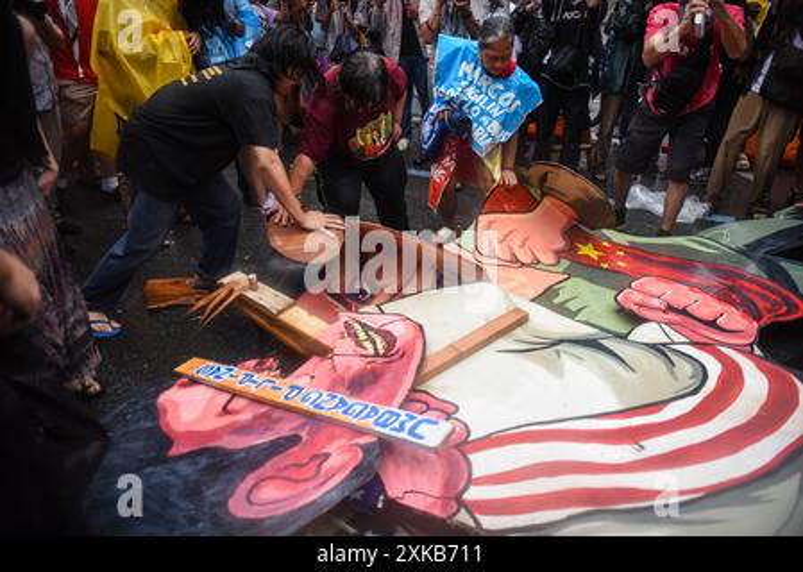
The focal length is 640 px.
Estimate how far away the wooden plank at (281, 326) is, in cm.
258.8
